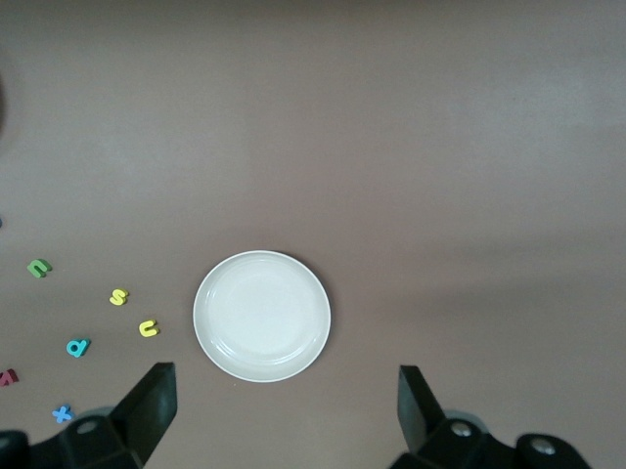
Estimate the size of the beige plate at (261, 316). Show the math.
Physical size ≈ 19.9 cm
Edges: (193, 316), (331, 316)
Apparent size = 331 - 193 = 138 px
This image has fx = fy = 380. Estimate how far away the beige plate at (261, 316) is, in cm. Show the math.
Distance = focal length × physical size / apparent size = 380 × 19.9 / 138 = 54.8 cm
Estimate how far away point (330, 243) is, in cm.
54.9
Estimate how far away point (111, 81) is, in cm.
52.3
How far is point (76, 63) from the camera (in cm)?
52.1
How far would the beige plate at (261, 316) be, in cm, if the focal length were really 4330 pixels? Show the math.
Distance = focal length × physical size / apparent size = 4330 × 19.9 / 138 = 624.4 cm
